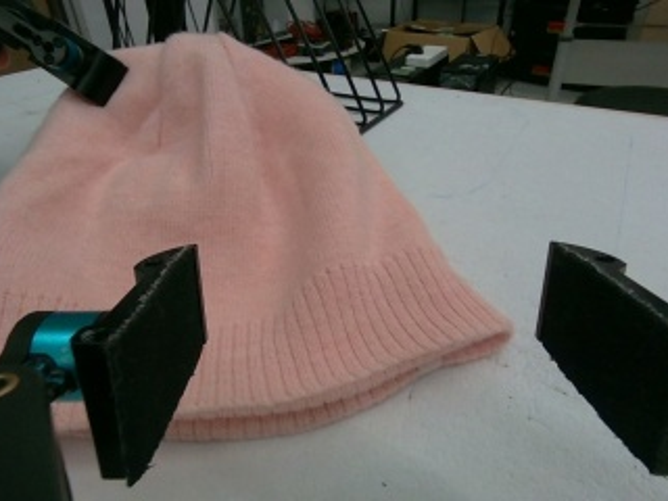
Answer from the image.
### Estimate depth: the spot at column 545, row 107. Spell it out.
Thirty-eight centimetres.

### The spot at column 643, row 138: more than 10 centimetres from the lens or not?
Yes.

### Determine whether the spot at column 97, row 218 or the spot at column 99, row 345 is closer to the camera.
The spot at column 99, row 345.

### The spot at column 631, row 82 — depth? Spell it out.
One hundred sixty centimetres.

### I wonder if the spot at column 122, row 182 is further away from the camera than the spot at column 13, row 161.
No.

